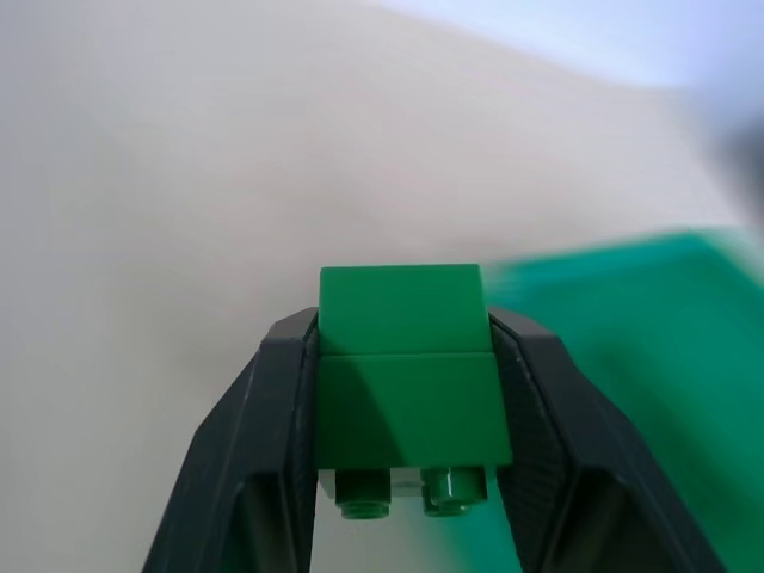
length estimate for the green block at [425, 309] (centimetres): 3
